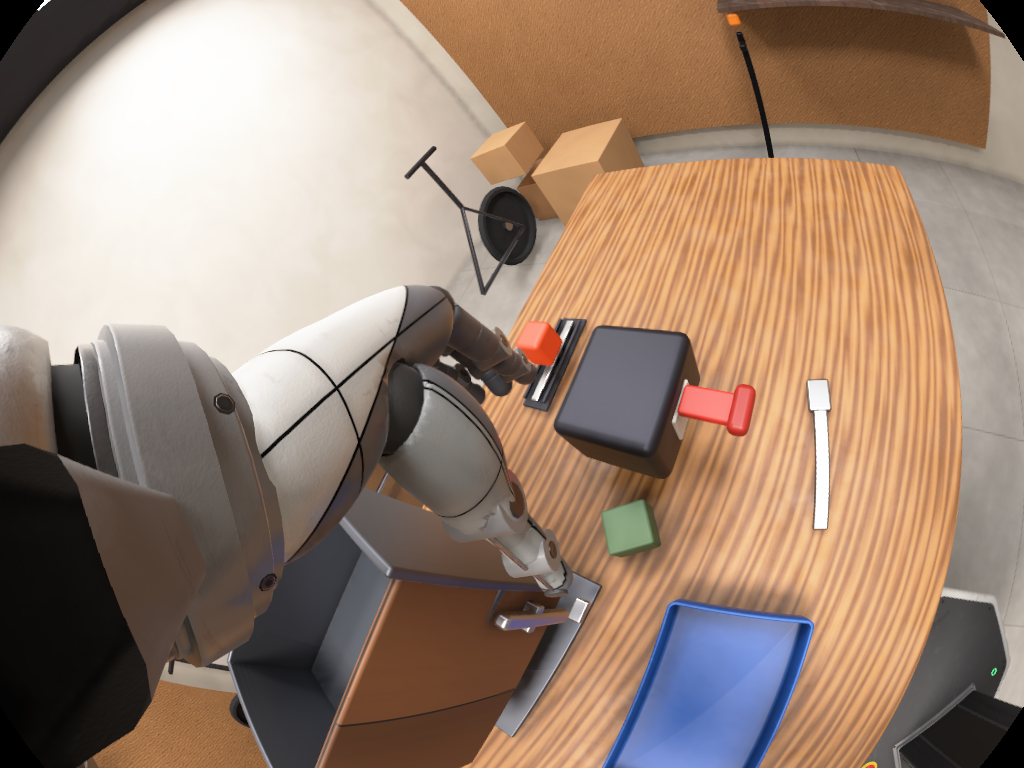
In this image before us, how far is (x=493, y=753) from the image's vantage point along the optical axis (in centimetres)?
32.4

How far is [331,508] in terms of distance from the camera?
2.41 inches

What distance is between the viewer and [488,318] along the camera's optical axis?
207.6cm

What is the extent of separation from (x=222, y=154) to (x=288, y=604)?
215.3 centimetres

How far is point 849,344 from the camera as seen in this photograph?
0.34 meters

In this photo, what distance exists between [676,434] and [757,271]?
0.34 m

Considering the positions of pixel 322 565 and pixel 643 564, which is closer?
pixel 322 565

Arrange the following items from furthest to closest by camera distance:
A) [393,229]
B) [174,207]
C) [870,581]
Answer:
1. [393,229]
2. [174,207]
3. [870,581]

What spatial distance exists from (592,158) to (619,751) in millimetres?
1988

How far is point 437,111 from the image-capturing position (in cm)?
210.7

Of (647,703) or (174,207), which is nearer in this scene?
(647,703)

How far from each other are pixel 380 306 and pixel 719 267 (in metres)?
0.60

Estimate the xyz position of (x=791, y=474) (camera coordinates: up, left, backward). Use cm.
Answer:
(-10.6, -32.7, -33.1)

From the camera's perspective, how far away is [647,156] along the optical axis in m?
2.05

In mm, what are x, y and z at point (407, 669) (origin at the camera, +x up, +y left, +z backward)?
(-185, 68, -179)

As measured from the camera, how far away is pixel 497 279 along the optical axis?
2.23 metres

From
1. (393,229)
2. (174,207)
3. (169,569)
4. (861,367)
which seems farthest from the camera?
(393,229)

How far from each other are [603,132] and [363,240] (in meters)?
1.53

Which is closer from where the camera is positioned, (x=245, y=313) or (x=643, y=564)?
(x=643, y=564)

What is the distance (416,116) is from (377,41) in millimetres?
697

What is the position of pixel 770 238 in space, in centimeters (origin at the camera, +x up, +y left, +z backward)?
(24.9, -44.3, -48.1)

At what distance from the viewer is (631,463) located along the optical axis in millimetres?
358

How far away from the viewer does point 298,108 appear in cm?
143.5
